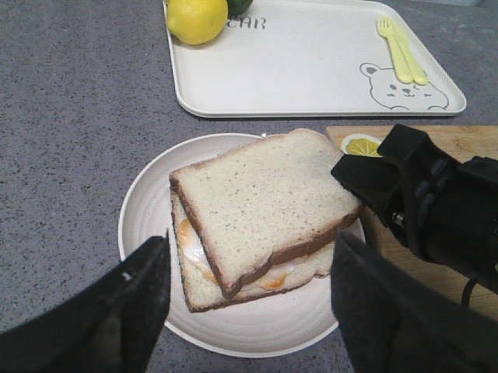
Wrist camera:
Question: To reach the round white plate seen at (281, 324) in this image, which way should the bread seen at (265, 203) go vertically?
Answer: down

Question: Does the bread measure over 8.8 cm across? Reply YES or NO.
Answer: YES

